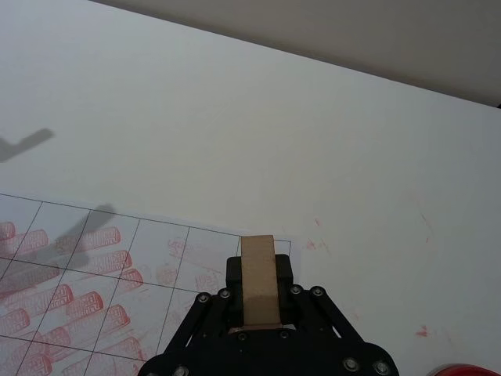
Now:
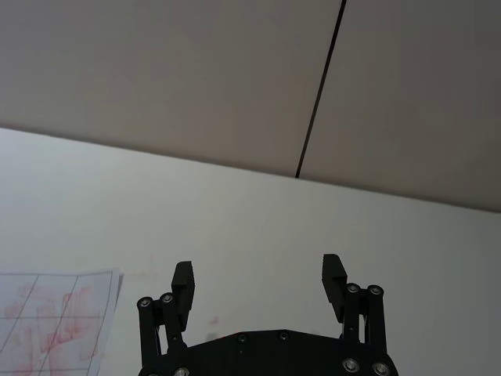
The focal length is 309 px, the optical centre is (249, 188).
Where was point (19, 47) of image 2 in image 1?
out of view
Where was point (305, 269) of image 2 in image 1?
out of view
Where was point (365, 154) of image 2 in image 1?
out of view
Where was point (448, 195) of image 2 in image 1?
out of view
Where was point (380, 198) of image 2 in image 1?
out of view
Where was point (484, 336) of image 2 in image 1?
out of view
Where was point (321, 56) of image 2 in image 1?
out of view
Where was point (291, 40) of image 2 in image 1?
out of view
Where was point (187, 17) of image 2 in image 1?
out of view
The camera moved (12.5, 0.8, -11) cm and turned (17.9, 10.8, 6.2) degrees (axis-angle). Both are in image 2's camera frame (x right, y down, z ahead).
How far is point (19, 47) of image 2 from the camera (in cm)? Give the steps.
Match in image 1: out of view, so can't triangulate
Depth by eye ≈ 34.6 cm
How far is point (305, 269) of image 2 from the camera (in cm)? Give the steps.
Match in image 1: out of view, so can't triangulate
Depth by eye ≈ 31.2 cm
